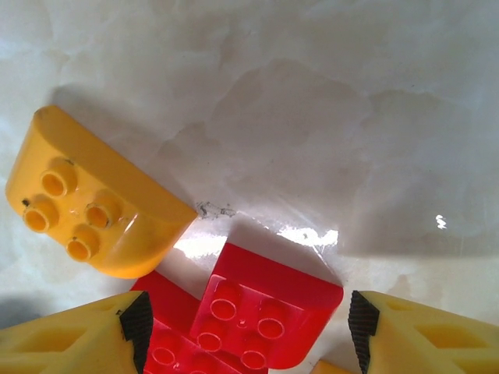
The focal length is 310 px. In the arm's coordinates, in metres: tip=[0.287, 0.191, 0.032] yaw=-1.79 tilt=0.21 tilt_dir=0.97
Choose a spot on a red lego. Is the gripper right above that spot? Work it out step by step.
Red lego: at (269, 308)
Spot straight below the gripper: (255, 293)
Error right in the picture: about 0.005 m
Error up in the picture: about -0.005 m
Picture right, in the arm's axes = (cos(yaw), sin(yaw)) = (cos(-1.79), sin(-1.79)) = (-0.217, -0.976)
Picture up, in the arm's axes = (-sin(yaw), cos(yaw)) = (0.976, -0.217)
Move = error right * picture right + error up * picture up = 0.005 * (-0.217, -0.976) + (-0.005) * (0.976, -0.217) = (-0.006, -0.004) m
Target = tip + move = (0.287, 0.191) + (-0.006, -0.004) = (0.281, 0.187) m
Distance to move = sqrt((-0.006)^2 + (-0.004)^2) = 0.007 m
Lined up (within 0.02 m)? 0.007 < 0.02, so yes
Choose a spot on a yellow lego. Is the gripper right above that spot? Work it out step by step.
Yellow lego: at (93, 199)
Spot straight below the gripper: (255, 293)
Error right in the picture: about -0.050 m
Error up in the picture: about 0.030 m
Picture right, in the arm's axes = (cos(yaw), sin(yaw)) = (cos(-1.79), sin(-1.79)) = (-0.217, -0.976)
Picture up, in the arm's axes = (-sin(yaw), cos(yaw)) = (0.976, -0.217)
Move = error right * picture right + error up * picture up = -0.050 * (-0.217, -0.976) + 0.030 * (0.976, -0.217) = (0.040, 0.042) m
Target = tip + move = (0.287, 0.191) + (0.040, 0.042) = (0.327, 0.233) m
Distance to move = sqrt(0.040^2 + 0.042^2) = 0.058 m
Lined up (within 0.02 m)? 0.058 >= 0.02, so no
